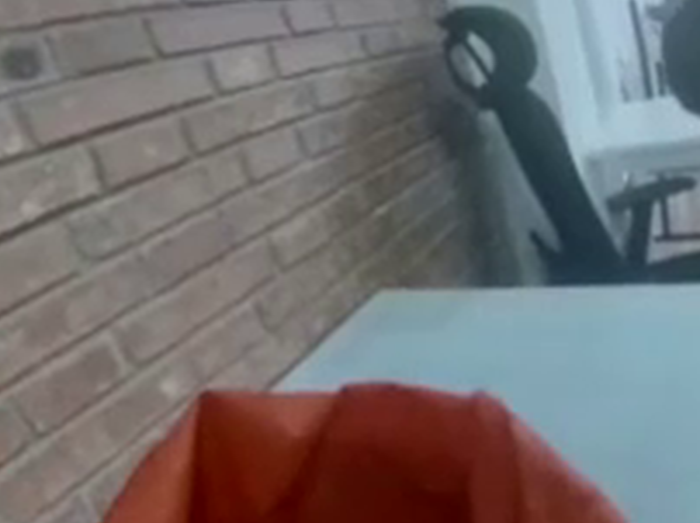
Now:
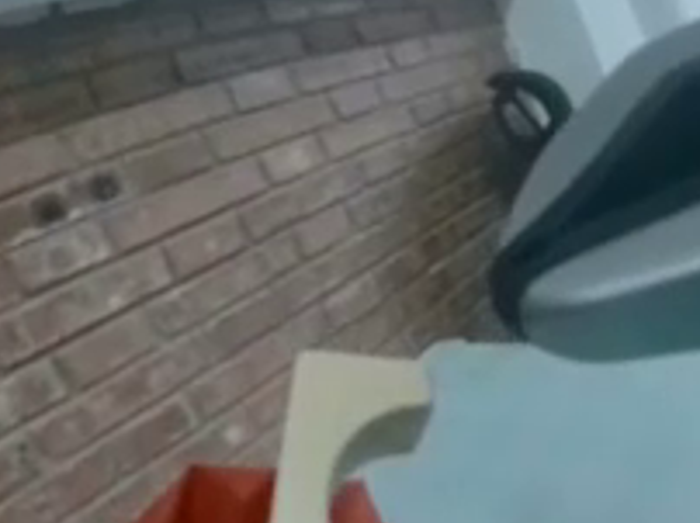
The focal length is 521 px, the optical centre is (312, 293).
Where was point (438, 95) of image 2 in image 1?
[386, 30]
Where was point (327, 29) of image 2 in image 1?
out of view
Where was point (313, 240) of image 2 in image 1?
[261, 162]
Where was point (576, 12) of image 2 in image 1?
out of view
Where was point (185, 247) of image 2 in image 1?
[118, 150]
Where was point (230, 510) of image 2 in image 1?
[272, 450]
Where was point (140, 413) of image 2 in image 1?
[57, 357]
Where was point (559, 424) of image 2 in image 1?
[551, 363]
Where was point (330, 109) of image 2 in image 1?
[283, 20]
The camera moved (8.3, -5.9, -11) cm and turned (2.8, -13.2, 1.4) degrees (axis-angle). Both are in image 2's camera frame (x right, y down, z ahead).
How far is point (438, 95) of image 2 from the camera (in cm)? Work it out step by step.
Same point in image 1: (386, 30)
Lens distortion: too large to triangulate
Estimated depth ≈ 99.1 cm
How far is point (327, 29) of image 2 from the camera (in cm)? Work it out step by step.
Same point in image 1: out of view, so can't triangulate
Estimated depth ≈ 82.8 cm
